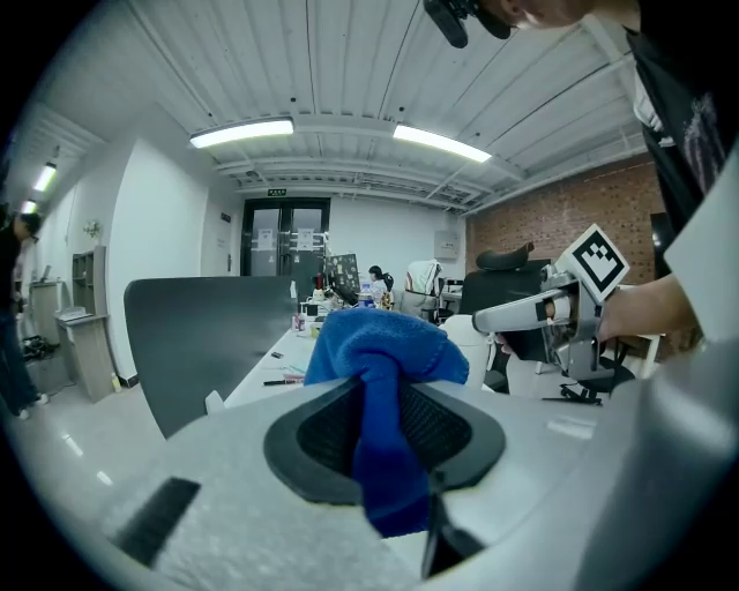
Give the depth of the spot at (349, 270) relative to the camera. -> 45.5 in
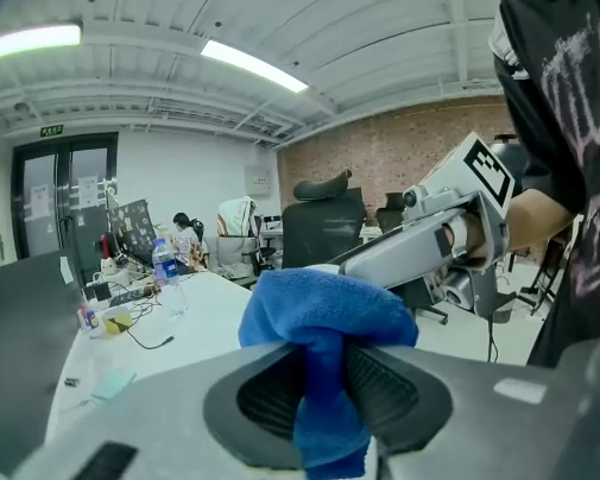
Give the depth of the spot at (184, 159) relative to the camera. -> 109.1 in
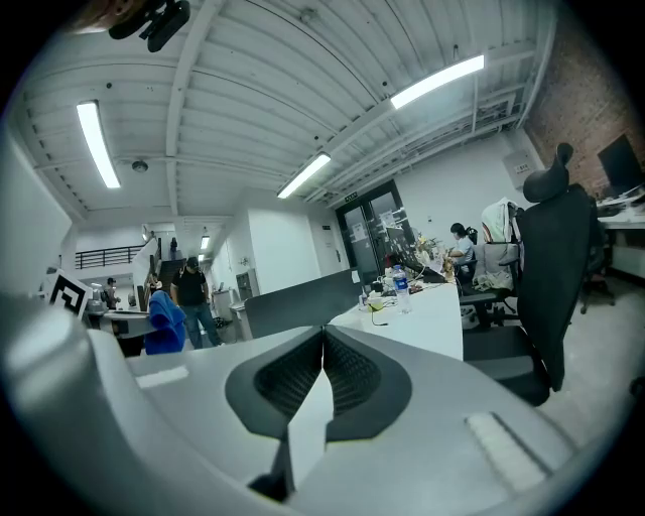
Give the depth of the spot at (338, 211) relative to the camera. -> 172.1 in
